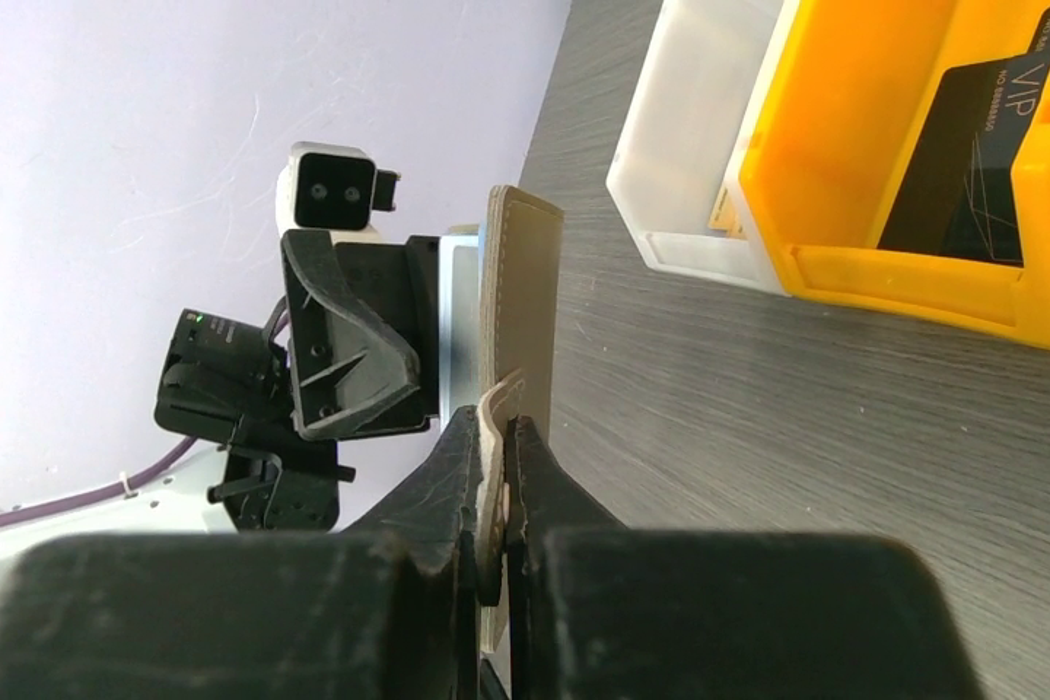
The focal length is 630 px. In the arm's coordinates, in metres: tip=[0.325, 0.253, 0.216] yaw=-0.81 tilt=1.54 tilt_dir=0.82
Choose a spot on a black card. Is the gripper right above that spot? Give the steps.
Black card: at (951, 219)
Going straight down, the gripper lands at: (989, 551)
Gap right in the picture ≈ 0.045 m (measured in the arm's xy plane; from this camera angle, the point appears left of the landing spot)
Gap up in the picture ≈ 0.121 m
Picture right, in the arm's axes = (cos(yaw), sin(yaw)) = (cos(-0.81), sin(-0.81)) = (0.689, -0.724)
Picture up, in the arm's axes = (-sin(yaw), cos(yaw)) = (0.724, 0.689)
Move = gap right × picture right + gap up × picture up = 0.045 × (0.689, -0.724) + 0.121 × (0.724, 0.689) = (0.119, 0.051) m
Goal = tip + move = (0.325, 0.253) + (0.119, 0.051) = (0.444, 0.304) m
Distance to move = √(0.119² + 0.051²) = 0.129 m
Lined up (within 0.02 m)? 0.129 ≥ 0.02, so no
